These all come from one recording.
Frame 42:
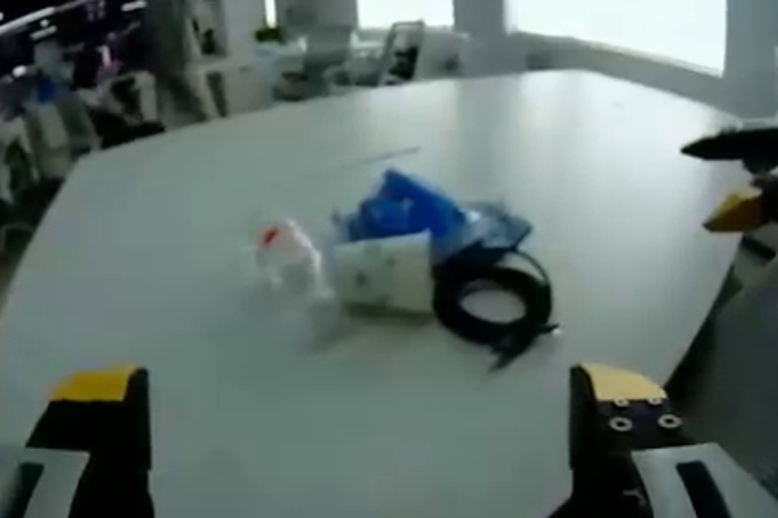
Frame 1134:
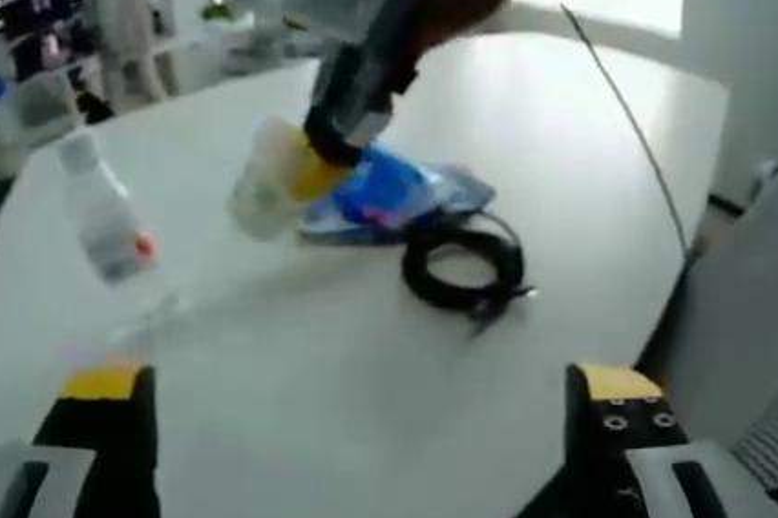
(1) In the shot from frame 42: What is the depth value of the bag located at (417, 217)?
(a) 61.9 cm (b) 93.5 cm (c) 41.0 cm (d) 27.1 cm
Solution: (c) 41.0 cm
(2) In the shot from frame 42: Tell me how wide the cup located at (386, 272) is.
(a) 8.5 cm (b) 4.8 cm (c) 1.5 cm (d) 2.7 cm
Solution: (a) 8.5 cm
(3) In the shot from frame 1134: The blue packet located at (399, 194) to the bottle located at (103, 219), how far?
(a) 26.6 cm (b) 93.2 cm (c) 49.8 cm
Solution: (a) 26.6 cm
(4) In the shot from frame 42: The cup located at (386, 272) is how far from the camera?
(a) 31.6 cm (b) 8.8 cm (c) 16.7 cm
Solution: (a) 31.6 cm
